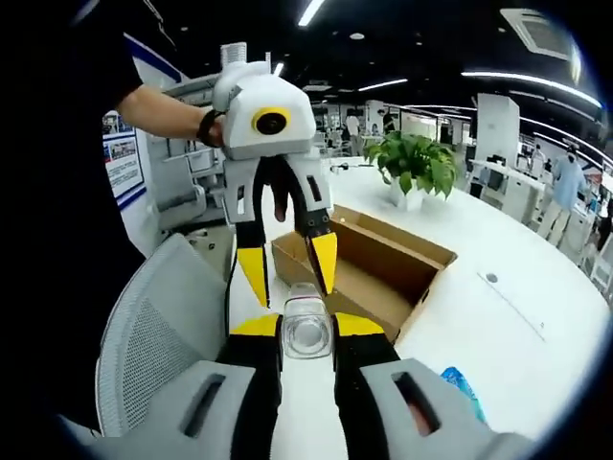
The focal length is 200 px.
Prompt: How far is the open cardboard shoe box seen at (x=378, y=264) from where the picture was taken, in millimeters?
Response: 402 millimeters

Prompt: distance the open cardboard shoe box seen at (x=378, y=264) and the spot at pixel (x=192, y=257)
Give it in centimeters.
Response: 38.0 centimeters

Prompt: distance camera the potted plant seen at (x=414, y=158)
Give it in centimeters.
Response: 58.0 centimeters

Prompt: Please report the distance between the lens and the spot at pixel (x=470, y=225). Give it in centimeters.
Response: 56.6 centimeters

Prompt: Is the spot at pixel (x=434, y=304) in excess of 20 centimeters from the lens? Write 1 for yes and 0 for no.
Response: 1

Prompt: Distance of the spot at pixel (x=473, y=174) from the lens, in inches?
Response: 119.6 inches

